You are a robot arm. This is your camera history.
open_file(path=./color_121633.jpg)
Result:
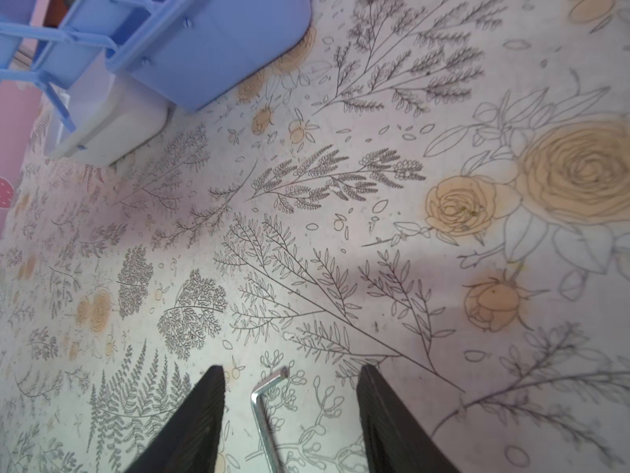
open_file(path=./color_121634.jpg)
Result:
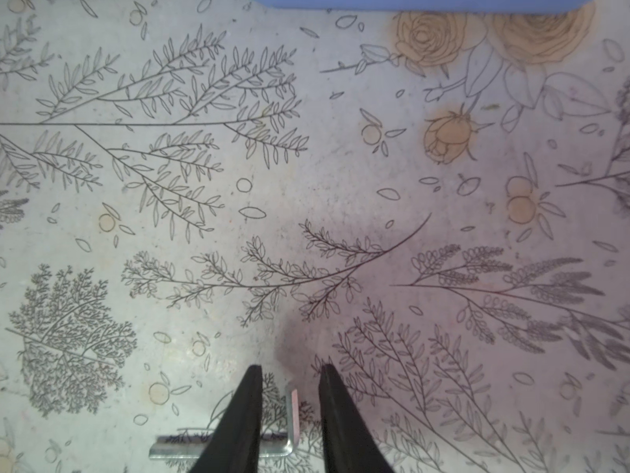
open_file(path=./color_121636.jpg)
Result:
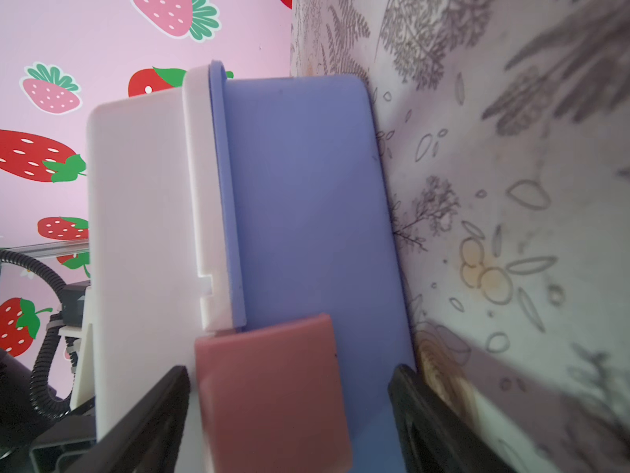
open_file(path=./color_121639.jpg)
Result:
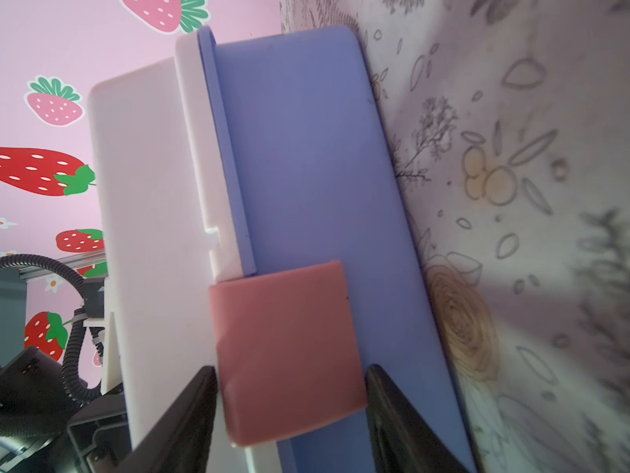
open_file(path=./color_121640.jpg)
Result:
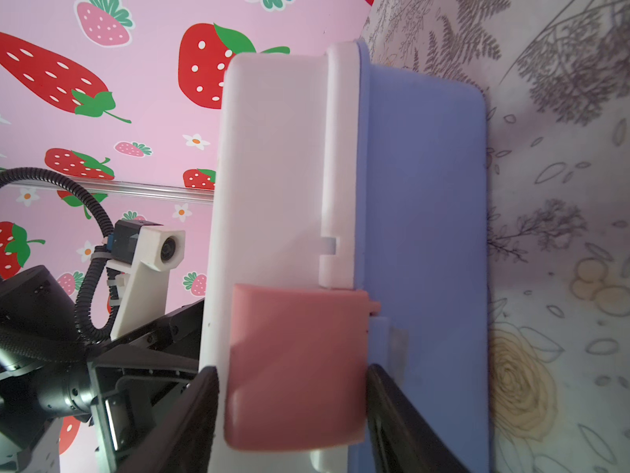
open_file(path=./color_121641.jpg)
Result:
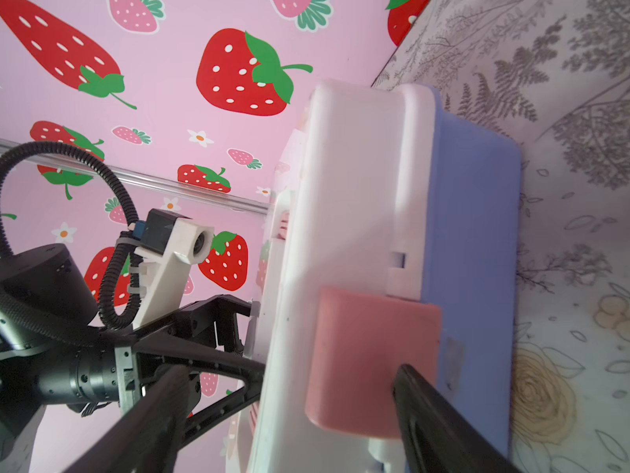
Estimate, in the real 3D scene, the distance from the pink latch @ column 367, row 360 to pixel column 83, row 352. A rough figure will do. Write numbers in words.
Twenty centimetres.
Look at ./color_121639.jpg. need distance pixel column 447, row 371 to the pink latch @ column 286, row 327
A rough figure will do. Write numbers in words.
Six centimetres.
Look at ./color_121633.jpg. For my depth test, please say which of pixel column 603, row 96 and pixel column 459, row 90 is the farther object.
Pixel column 459, row 90.
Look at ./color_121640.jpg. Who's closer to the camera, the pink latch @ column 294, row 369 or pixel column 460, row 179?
The pink latch @ column 294, row 369.
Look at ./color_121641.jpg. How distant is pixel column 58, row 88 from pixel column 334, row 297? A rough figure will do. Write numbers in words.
Seventy-four centimetres.
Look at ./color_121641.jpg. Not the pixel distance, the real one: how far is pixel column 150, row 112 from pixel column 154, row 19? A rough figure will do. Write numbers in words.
Twenty-three centimetres.
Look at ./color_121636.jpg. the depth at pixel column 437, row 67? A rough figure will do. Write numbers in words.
Eight centimetres.
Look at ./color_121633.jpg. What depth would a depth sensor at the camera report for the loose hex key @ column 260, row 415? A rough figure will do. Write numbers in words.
Fifteen centimetres.
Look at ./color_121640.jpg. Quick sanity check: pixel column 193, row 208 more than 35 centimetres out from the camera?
Yes.
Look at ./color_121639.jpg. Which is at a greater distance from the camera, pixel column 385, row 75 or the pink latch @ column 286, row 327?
Pixel column 385, row 75.
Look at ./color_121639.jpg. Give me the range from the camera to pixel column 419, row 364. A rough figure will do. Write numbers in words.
Ten centimetres.
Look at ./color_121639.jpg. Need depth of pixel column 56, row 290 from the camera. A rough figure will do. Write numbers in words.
Eighty-two centimetres.
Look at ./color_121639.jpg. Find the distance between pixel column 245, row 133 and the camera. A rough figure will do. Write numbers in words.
Ten centimetres.
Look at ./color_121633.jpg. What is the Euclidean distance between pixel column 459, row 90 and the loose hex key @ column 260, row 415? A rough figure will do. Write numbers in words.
Nineteen centimetres.
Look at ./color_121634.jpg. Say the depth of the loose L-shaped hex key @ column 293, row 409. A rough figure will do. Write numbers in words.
Eleven centimetres.
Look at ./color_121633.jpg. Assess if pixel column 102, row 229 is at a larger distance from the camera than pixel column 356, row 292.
Yes.
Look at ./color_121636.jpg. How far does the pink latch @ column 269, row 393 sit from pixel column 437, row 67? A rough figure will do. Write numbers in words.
Eleven centimetres.
